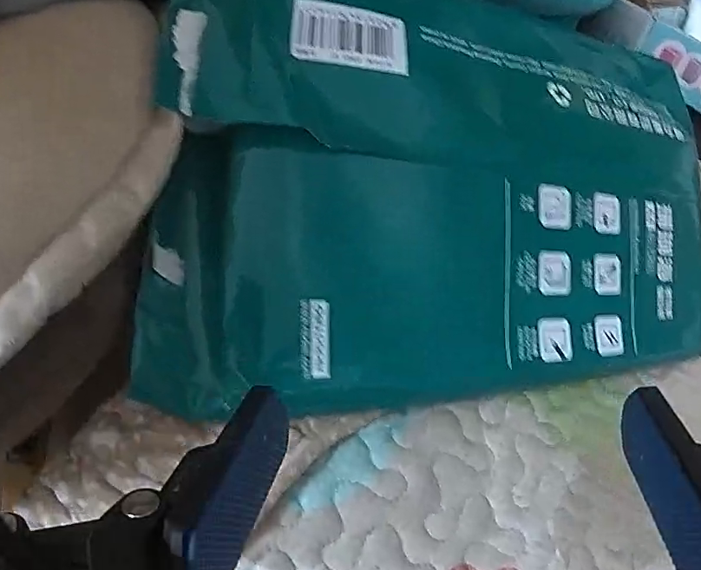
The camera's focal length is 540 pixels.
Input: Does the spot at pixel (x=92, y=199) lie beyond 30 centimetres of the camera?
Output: No.
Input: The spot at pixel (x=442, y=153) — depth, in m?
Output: 0.233 metres.
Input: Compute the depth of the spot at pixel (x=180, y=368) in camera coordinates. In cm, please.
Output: 19.8 centimetres.
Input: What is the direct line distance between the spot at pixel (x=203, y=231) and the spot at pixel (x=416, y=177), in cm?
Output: 9.4 centimetres.
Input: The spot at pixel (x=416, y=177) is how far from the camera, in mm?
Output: 229 millimetres.
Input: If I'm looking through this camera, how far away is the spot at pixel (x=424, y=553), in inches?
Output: 8.1 inches.
